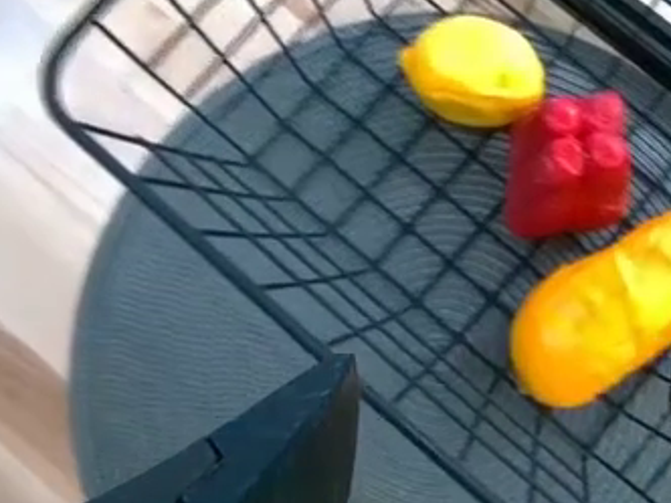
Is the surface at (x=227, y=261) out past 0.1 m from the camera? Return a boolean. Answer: true
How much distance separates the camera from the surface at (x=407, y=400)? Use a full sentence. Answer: The surface at (x=407, y=400) is at a depth of 0.329 m.
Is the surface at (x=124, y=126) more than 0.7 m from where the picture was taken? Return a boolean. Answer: false
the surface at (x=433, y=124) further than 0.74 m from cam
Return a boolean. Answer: false
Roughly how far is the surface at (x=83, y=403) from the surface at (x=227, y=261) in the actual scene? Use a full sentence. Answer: Taking depth into account, the surface at (x=83, y=403) and the surface at (x=227, y=261) are 0.178 m apart.
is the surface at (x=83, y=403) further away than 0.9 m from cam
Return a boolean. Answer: false
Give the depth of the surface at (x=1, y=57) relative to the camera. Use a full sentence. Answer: The surface at (x=1, y=57) is at a depth of 0.399 m.
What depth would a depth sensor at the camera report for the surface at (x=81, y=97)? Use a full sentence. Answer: From where the picture was taken, the surface at (x=81, y=97) is about 0.387 m away.
